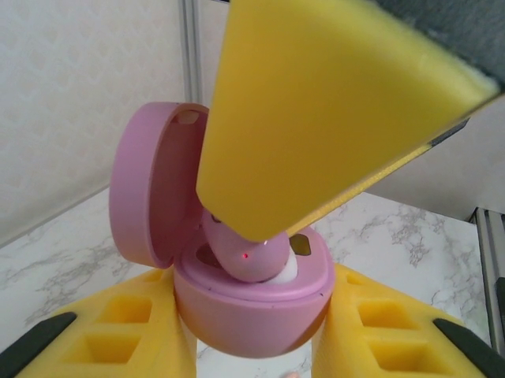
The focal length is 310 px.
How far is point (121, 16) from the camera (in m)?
0.597
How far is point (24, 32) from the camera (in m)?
0.461
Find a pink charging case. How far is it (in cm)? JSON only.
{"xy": [252, 311], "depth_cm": 5.8}
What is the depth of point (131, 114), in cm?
69.7
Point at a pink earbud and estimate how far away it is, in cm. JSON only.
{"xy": [251, 252], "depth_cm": 5.7}
